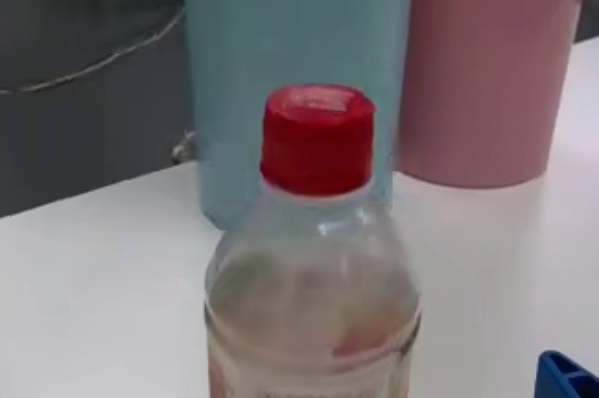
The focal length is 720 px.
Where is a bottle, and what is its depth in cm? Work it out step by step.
Position in the image: (310, 393)
Edge pixels: (209, 373), (410, 373)
Apparent size = 410 - 209 = 201 px
Real size: about 6.2 cm
Depth = focal length * real size / apparent size = 720 * 6.2 / 201 = 22.2 cm
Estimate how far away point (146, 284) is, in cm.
46.8
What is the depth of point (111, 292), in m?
0.462
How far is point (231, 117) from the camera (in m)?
0.476
